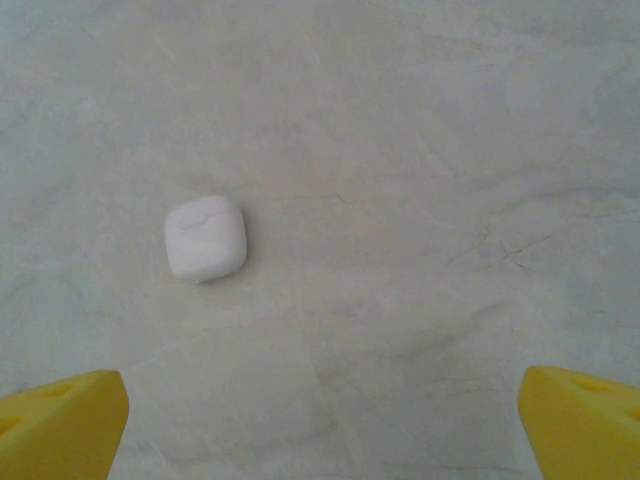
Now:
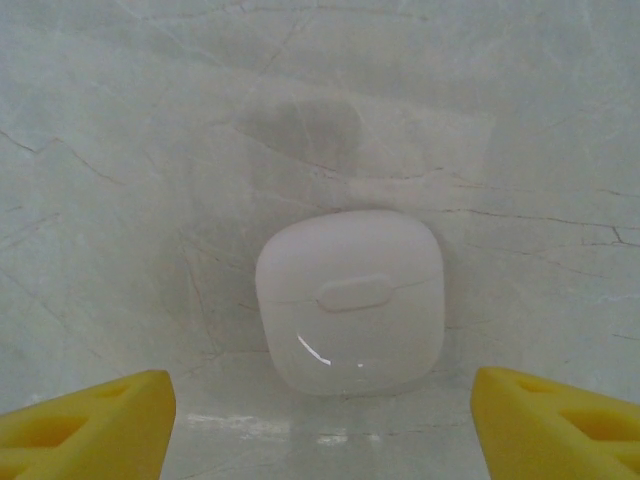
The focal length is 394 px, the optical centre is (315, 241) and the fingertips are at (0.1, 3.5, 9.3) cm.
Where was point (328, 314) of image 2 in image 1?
[183, 230]
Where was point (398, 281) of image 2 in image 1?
[209, 212]
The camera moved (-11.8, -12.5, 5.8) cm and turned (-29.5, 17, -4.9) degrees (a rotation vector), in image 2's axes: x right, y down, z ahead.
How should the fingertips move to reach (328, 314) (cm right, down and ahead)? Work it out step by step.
Match in image 1: (183, 230)
Lens distortion: small
Without the rotation = (183, 230) rotated by (29.5, -17, 4.9) degrees = (-1, -47)
Disparity in y = -47 - 314 = -361 px
Pixels from centre = -47 - 241 = -288 px
Depth = (focal length · move down - pixels from centre · move ahead) / disparity = (394 · (-12.5) - (-288) · 5.8) / (-361) = (-4925 - (-1670.4)) / (-361) = -3254.6 / (-361) = 9.0 cm
Right of the camera = (x - centre x) · depth / focal length = (328 - 315) · 9.0 / 394 = 0.3 cm
Down from the camera = (y - centre y) · depth / focal length = (314 - 241) · 9.0 / 394 = 1.7 cm
From the fingertips = (right, down, depth) - fingertips = (0.3, 1.7, 9.0) - (0.1, 3.5, 9.3) = (0.2, -1.8, -0.3) cm
Is that point where the fingertips would close? maybe
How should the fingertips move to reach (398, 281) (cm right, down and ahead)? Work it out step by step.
Match in image 1: (209, 212)
Lens distortion: small
Without the rotation = (209, 212) rotated by (29.5, -17, 4.9) degrees = (37, -70)
Disparity in x = 37 - 398 = -361 px
Pixels from centre = 37 - 315 = -278 px
Depth = (focal length · move right - pixels from centre · move ahead) / disparity = (394 · (-11.8) - (-278) · 5.8) / (-361) = (-4649.2 - (-1612.4)) / (-361) = -3036.8 / (-361) = 8.4 cm
Right of the camera = (x - centre x) · depth / focal length = (398 - 315) · 8.4 / 394 = 1.8 cm
Down from the camera = (y - centre y) · depth / focal length = (281 - 241) · 8.4 / 394 = 0.9 cm
From the fingertips = (right, down, depth) - fingertips = (1.8, 0.9, 8.4) - (0.1, 3.5, 9.3) = (1.7, -2.6, -0.9) cm
Is that point where the fingertips would close? no
